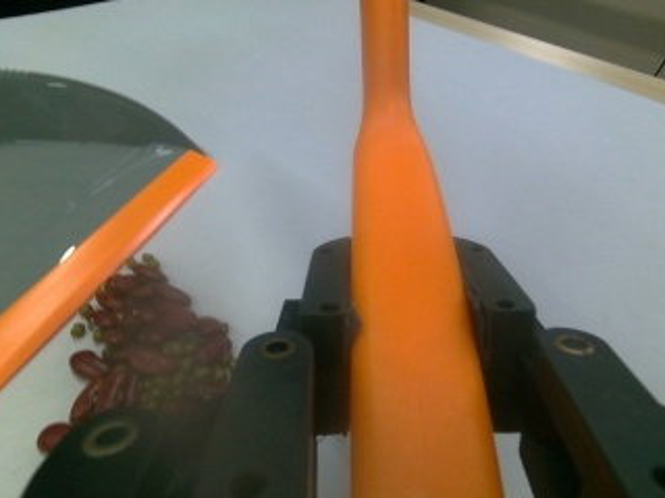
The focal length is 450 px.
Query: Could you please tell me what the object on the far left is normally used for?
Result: Collecting swept-up debris
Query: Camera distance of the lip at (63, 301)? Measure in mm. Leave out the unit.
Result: 170
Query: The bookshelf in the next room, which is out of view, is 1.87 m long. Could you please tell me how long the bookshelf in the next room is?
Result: The bookshelf in the next room is 1.87 m long.
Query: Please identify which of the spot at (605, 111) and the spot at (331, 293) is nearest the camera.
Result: spot at (331, 293)
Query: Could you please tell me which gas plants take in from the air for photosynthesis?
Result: Carbon dioxide
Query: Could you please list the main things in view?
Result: Orange handle, dustpan, beans, black gripper, tabletop
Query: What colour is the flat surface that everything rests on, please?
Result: White
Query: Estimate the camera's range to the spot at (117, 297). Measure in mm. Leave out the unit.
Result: 171
